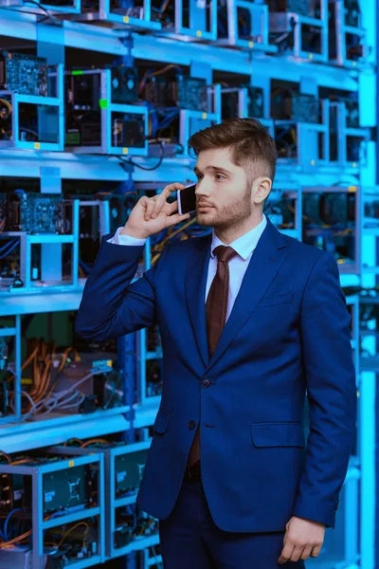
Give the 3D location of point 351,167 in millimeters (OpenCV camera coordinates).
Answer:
(875, -634, 5711)

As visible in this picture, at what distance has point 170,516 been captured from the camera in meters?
2.49

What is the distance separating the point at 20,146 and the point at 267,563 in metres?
1.94

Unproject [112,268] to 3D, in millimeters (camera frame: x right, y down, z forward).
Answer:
(-189, -38, 2586)

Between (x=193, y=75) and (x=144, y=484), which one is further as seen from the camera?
(x=193, y=75)

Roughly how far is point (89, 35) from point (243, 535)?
242 cm

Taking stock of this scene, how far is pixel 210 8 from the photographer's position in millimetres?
4613

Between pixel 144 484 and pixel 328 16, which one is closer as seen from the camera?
pixel 144 484

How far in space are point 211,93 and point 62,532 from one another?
6.61 ft

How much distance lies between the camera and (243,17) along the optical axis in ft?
16.3

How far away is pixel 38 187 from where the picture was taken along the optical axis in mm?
4973

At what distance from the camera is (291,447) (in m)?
2.46

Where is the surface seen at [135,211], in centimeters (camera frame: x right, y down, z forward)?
(-14, -18, 266)

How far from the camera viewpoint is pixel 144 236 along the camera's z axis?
2.63 m

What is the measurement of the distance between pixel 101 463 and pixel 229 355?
1791mm

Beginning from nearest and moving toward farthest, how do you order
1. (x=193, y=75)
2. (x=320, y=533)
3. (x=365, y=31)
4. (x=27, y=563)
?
(x=320, y=533)
(x=27, y=563)
(x=193, y=75)
(x=365, y=31)

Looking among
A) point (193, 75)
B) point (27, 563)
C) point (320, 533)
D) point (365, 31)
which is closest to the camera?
point (320, 533)

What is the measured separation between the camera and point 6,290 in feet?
12.5

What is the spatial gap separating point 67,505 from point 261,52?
239 centimetres

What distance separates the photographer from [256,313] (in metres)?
2.46

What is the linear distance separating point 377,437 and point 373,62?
2.08 m

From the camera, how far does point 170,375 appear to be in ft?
8.39

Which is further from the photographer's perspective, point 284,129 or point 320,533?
point 284,129
